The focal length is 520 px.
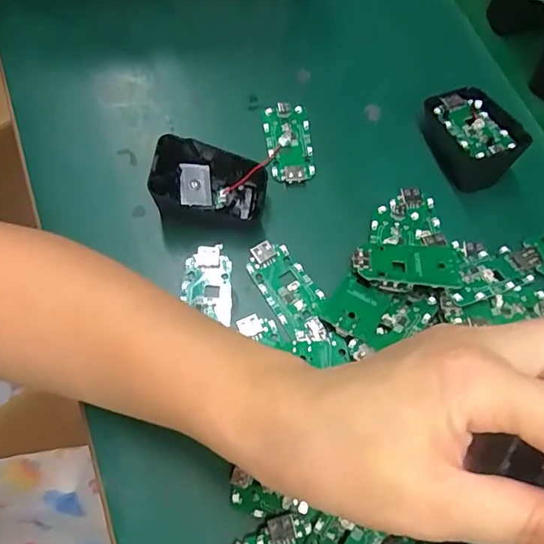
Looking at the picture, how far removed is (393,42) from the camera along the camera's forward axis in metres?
0.409

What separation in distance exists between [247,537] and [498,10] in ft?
1.385

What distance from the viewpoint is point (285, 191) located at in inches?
13.79

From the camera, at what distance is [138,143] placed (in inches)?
13.94

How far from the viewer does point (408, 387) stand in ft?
0.515

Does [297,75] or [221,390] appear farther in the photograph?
[297,75]

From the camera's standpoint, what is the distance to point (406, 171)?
0.362 m

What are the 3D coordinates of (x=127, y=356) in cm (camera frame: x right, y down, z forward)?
(-5.9, 3.4, 20.9)

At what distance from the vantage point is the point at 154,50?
0.383m

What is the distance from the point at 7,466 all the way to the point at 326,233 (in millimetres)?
344

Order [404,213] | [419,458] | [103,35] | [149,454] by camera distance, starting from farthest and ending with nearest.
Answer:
[103,35]
[404,213]
[149,454]
[419,458]

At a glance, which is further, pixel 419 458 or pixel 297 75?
pixel 297 75

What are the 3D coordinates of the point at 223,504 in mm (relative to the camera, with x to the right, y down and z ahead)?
(-25, 121, 270)

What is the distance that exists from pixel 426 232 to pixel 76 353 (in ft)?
0.720

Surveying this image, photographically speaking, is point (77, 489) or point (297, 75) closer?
point (297, 75)

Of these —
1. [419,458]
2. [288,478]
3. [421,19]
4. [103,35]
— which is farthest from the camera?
[421,19]

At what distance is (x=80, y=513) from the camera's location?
42.2 centimetres

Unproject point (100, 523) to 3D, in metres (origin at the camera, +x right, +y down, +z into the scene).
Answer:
(-0.137, 0.202, 0.414)

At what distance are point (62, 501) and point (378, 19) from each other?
47.0 centimetres

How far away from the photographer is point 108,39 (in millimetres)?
376

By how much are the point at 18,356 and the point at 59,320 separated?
0.101ft

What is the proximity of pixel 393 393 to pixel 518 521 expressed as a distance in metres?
0.050

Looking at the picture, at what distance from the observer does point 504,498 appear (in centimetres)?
15.2
